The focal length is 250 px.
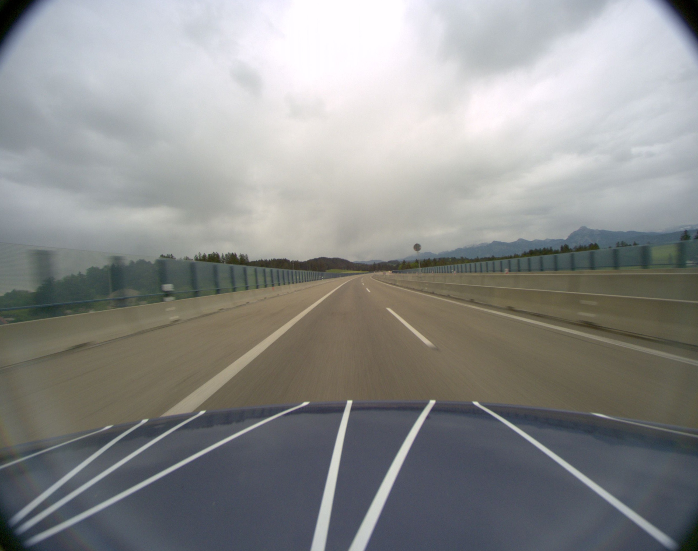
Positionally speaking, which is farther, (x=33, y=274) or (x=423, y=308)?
(x=423, y=308)

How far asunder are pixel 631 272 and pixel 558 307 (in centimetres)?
1837

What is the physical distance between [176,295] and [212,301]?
152 cm

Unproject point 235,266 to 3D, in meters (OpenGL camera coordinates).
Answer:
(-7.93, 0.80, -16.92)

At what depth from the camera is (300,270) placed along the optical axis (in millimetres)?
36588

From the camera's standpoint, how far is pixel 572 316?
22.4 feet

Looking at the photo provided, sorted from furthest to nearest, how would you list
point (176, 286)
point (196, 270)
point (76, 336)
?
point (196, 270)
point (176, 286)
point (76, 336)

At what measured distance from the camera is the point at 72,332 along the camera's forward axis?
5678 mm

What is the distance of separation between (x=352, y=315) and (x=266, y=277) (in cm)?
1460

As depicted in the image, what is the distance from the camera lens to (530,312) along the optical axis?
8.27m

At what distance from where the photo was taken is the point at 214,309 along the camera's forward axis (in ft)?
37.2

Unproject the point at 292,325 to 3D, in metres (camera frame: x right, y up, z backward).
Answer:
(-1.98, -1.61, -8.29)

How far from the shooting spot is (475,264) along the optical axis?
44408 mm

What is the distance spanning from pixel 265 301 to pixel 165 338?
32.9ft

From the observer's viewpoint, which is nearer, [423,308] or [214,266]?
[423,308]

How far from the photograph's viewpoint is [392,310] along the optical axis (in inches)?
437

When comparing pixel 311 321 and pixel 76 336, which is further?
pixel 311 321

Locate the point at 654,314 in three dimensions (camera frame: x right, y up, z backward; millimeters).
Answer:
(6144, -724, -4958)

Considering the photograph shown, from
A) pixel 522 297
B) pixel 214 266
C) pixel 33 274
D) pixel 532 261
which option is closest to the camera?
pixel 33 274

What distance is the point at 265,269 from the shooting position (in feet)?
73.1

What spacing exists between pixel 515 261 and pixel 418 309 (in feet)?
99.2

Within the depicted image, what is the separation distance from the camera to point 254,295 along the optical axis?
16054 millimetres

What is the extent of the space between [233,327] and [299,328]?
237 cm
